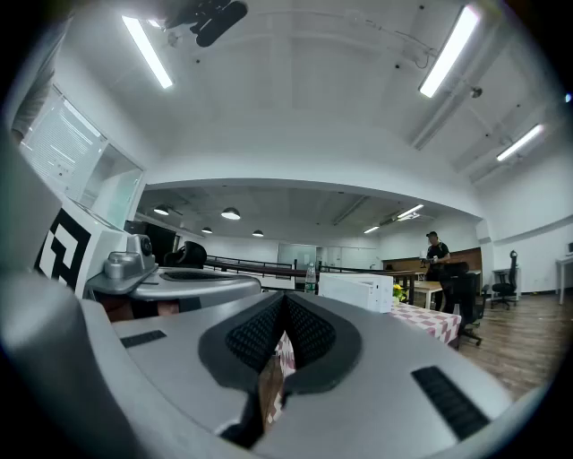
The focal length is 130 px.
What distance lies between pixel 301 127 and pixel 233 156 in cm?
123.9

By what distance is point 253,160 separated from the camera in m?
1.89

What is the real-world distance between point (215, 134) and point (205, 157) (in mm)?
517

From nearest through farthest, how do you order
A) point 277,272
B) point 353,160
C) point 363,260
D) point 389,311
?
point 389,311 < point 277,272 < point 353,160 < point 363,260

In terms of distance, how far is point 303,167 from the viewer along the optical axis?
1.83 m

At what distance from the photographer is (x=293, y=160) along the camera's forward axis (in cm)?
186.5

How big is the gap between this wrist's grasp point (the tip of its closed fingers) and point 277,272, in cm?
122.0

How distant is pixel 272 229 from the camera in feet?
21.77

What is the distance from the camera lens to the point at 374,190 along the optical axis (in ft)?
5.80

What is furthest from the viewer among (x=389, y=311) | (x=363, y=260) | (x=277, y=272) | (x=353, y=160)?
(x=363, y=260)

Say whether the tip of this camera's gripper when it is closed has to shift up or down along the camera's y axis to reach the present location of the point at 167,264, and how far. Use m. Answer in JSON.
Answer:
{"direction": "down", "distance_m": 0.184}

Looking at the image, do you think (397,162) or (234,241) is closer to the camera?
(397,162)

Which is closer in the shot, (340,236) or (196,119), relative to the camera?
(196,119)

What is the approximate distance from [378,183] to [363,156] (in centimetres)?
52.3

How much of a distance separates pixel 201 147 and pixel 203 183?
77.4cm

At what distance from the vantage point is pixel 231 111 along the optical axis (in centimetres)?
205.5

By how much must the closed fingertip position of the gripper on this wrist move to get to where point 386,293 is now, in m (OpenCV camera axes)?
(0.661, 0.377, 0.622)

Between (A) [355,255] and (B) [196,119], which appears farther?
(A) [355,255]

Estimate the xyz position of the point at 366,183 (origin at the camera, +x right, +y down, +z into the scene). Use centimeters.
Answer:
(115.9, -66.2, 176.4)

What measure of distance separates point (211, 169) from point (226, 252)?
516.3 cm

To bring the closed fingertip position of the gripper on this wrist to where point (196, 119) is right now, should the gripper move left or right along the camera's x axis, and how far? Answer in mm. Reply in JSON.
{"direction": "left", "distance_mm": 1806}

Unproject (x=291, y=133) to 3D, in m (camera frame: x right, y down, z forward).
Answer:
(0.067, -1.583, 1.976)

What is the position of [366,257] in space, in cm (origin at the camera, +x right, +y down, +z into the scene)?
(392.7, 144.8, 608.0)

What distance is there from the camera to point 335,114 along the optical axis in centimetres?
203.6

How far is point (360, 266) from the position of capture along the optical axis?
19.692 feet

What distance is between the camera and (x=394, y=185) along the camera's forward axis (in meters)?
1.76

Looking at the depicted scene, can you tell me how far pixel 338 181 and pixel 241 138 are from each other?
175.1 cm
